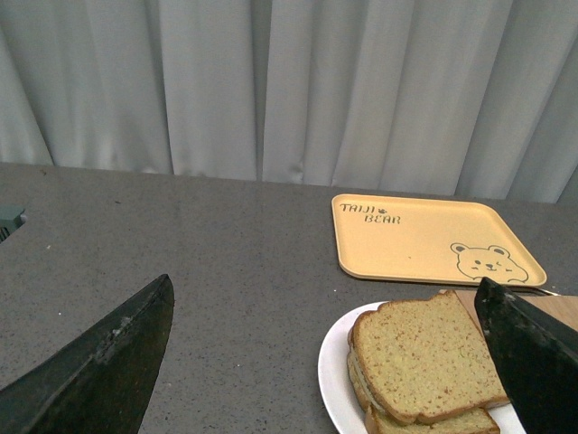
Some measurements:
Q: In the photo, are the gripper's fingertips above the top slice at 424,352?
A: yes
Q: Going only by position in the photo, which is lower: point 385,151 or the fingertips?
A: the fingertips
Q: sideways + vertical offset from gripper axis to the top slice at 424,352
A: right by 11.7 cm; down by 20.5 cm
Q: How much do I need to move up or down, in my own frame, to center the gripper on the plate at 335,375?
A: down by 24.4 cm
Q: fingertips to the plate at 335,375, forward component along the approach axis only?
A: about 15.5 cm
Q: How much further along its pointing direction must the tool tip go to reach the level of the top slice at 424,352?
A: about 15.0 cm
